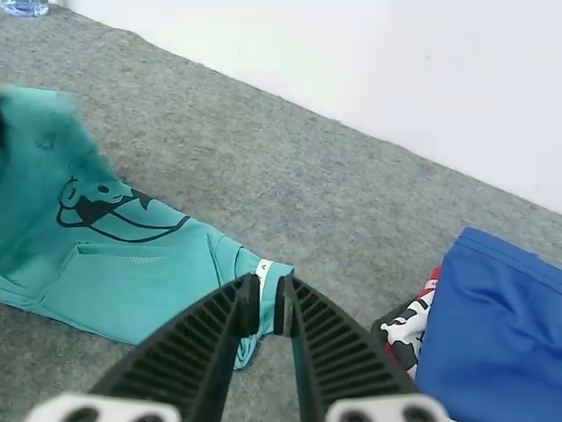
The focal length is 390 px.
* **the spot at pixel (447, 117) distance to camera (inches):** 21
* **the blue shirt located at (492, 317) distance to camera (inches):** 12
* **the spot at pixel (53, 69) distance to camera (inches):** 19
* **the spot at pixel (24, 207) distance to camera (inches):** 12
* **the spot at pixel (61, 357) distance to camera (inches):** 11
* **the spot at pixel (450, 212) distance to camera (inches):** 19
